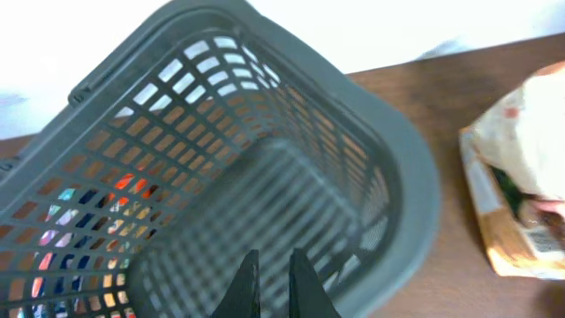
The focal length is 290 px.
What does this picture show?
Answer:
A tilted, blurry close-up view of an empty grey plastic basket with slotted sides on a brown surface, with other items around it.
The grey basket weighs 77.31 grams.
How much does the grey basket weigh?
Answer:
77.31 grams
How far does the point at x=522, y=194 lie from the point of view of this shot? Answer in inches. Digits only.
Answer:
11.3
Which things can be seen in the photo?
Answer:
There is a grey basket, a brown surface, a white and tan crumpled item, some small colourful things and the dark tips of a gripper.
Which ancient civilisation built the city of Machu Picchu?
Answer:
The Inca
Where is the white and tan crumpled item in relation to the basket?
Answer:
It is to the right of the basket, on the brown surface.
